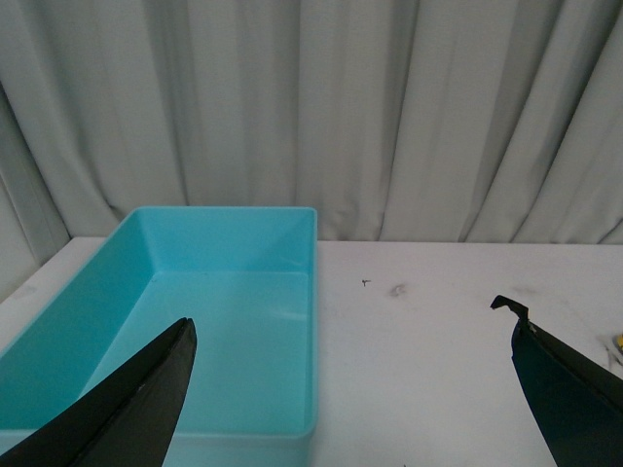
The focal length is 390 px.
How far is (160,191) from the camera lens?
530mm

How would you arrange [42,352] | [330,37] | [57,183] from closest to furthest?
1. [42,352]
2. [330,37]
3. [57,183]

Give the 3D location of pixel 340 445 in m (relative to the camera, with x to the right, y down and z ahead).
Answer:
(0.026, 0.182, 0.341)

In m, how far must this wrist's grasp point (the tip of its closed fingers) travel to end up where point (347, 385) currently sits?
0.320

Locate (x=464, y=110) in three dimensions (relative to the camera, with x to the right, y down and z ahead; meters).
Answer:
(0.185, -0.155, 0.464)

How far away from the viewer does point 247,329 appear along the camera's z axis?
45.6cm

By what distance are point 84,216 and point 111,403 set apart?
0.572 m

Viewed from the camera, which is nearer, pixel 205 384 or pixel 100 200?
pixel 205 384

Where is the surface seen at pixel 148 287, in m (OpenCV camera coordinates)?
(-0.221, 0.066, 0.525)

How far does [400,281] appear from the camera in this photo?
55.1 cm

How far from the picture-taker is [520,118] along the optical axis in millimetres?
488

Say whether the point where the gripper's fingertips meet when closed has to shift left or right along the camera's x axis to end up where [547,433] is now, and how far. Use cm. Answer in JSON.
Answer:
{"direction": "right", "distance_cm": 4.4}

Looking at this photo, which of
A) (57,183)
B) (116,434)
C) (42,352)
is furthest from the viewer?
(57,183)

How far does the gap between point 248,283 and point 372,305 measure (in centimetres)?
17.0

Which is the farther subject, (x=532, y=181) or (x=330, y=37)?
(x=532, y=181)

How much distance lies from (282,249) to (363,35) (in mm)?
272

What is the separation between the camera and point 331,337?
449mm

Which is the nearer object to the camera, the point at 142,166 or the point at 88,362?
the point at 88,362

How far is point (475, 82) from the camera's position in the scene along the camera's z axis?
447 mm

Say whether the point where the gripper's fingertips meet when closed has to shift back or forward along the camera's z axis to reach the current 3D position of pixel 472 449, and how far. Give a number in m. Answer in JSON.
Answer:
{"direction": "forward", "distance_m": 0.238}

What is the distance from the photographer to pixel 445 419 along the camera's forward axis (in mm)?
363

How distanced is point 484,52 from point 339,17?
166 millimetres

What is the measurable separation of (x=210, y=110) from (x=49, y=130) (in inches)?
8.34

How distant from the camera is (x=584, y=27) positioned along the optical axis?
1.404 ft

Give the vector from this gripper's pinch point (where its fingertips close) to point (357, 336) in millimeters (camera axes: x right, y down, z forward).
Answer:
(45, 91, 350)

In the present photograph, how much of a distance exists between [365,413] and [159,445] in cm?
32.1

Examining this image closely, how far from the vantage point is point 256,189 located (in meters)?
0.535
